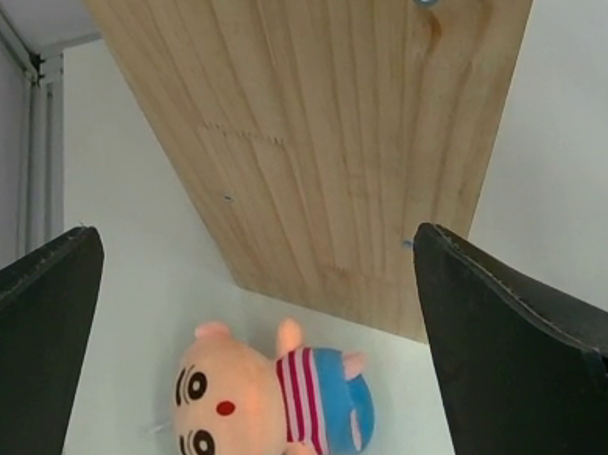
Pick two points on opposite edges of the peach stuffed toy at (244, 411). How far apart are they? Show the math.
Real size ≈ 16.2 cm
Edge pixels: (173, 414), (371, 406)
Size in pixels = √((371 - 173)² + (414 - 406)²) = 198 px
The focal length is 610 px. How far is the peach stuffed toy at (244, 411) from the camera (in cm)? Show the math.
Depth = focal length × real size / size in pixels = 610 × 16.2 / 198 = 49.9 cm
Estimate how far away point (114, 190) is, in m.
0.717
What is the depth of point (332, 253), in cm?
46.0
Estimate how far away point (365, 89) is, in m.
0.279
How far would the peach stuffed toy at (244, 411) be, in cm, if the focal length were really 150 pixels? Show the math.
Depth = focal length × real size / size in pixels = 150 × 16.2 / 198 = 12.3 cm
